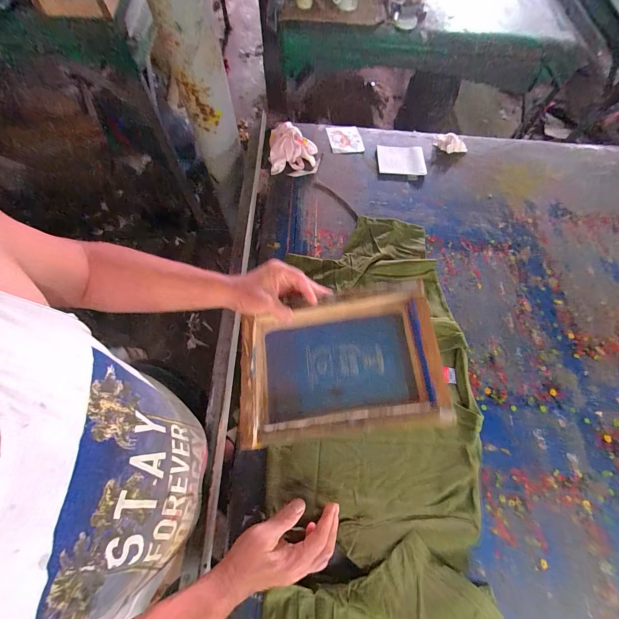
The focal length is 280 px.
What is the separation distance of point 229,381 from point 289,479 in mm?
204

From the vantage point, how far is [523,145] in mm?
782

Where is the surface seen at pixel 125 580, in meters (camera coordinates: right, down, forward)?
(-0.188, 0.278, 0.291)

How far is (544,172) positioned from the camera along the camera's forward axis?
2.427 feet

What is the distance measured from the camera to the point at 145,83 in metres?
1.095

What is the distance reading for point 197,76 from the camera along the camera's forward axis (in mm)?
641

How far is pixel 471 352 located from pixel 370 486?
0.316m

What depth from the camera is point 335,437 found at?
1.557 ft

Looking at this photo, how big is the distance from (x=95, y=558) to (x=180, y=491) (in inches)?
4.49

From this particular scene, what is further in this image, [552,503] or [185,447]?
[552,503]

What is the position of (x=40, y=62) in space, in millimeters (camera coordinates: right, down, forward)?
(-952, -875, 1038)

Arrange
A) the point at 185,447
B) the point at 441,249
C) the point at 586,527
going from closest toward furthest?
1. the point at 185,447
2. the point at 586,527
3. the point at 441,249

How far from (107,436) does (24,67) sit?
1501 mm

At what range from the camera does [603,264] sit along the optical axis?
647 millimetres

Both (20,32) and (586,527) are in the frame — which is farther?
(20,32)

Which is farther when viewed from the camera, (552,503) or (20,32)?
(20,32)

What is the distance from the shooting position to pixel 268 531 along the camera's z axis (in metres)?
0.366

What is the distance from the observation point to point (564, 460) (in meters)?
0.481

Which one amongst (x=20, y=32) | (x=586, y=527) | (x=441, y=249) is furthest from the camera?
(x=20, y=32)

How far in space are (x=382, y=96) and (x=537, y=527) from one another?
2.621 metres

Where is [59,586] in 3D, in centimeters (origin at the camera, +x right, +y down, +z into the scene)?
(-18.4, 20.5, 21.1)

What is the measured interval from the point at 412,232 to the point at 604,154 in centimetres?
64.6

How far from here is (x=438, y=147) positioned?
0.782m
